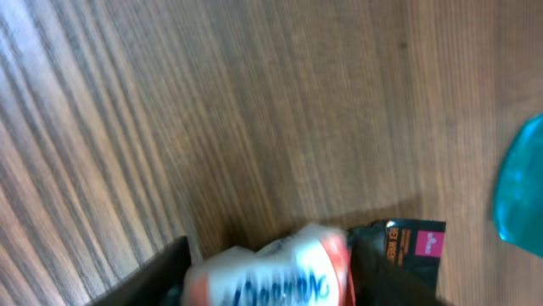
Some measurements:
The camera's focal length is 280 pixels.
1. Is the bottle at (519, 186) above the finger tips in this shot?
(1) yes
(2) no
(1)
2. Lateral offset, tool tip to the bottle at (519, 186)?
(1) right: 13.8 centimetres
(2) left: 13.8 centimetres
(1)
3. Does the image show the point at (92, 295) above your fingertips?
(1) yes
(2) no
(2)
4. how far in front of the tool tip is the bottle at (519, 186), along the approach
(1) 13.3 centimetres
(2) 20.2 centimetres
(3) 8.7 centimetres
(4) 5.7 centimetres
(4)
